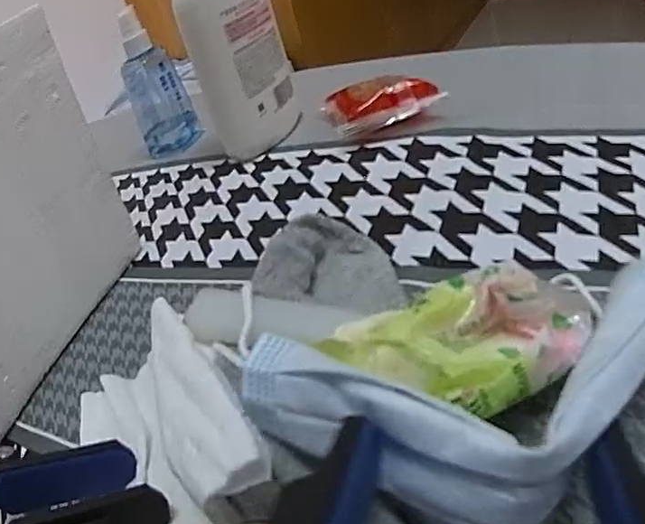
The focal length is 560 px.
How far does point column 144, row 215 lie from the point of view of this shot? In inches, please. No need to be exact. Say it as you would aloud.
Fifteen inches
distance from camera to point column 506, row 231? In inches, please. No need to be exact. Say it as you would aloud.
Nine inches
Identify the one closer to the camera: point column 163, row 205 or point column 120, row 278.
Point column 120, row 278
How far away does point column 483, row 4 sit from the point where this was shot? In inches, please. No need to be exact. Say it as you would aloud.
One hundred twenty-eight inches
What's the camera's distance to point column 414, row 219? In inches, please. No need to be exact. Say it as you would aloud.
Ten inches
What's the spatial distance between point column 144, row 215 and point column 302, row 387? In inches, please. No need to be exact. Say it as you would aloud.
Eleven inches
I'd like the distance from the camera to point column 302, row 387. In inches, please. No need to be exact. Say it as you would aloud.
Five inches
